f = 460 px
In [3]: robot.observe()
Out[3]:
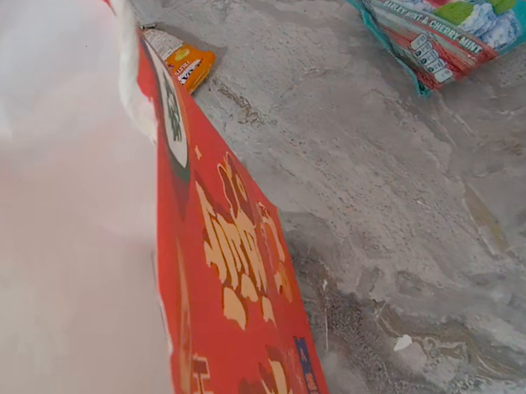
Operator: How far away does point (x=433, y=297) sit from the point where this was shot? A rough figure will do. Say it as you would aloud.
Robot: thirty-four centimetres
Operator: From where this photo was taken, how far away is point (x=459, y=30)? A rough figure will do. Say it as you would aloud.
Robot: thirty-six centimetres
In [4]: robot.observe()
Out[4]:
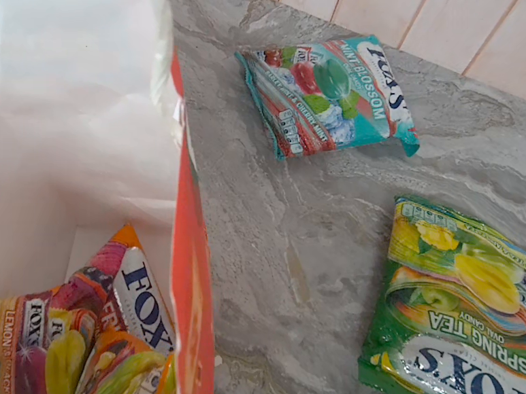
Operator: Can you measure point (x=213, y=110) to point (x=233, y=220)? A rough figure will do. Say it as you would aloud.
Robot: eleven centimetres
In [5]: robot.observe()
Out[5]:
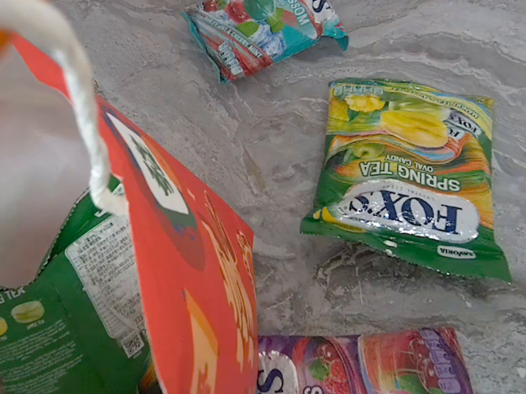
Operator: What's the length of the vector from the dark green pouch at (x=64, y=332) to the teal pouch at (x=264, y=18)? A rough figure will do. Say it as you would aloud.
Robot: thirty-five centimetres
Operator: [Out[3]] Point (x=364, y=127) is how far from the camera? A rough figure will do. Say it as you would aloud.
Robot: forty centimetres
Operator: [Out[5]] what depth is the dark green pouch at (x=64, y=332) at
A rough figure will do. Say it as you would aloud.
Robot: twenty-three centimetres
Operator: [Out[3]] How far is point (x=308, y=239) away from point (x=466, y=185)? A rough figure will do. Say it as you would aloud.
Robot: twelve centimetres
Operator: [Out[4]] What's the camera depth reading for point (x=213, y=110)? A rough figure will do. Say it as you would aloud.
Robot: forty-five centimetres
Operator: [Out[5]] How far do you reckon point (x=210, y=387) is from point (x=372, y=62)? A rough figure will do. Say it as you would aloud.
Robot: forty-three centimetres
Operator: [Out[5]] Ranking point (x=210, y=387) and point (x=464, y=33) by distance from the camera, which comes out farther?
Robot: point (x=464, y=33)
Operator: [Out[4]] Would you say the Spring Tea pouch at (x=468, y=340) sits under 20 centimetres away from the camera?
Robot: no
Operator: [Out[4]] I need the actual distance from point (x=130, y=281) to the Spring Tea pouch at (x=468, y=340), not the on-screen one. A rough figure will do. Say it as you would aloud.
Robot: twenty-four centimetres
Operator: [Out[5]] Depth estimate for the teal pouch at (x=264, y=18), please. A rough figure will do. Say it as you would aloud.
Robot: forty-seven centimetres
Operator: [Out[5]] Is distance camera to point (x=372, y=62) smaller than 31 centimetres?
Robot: no
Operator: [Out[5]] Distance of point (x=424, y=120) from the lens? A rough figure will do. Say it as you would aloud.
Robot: forty centimetres
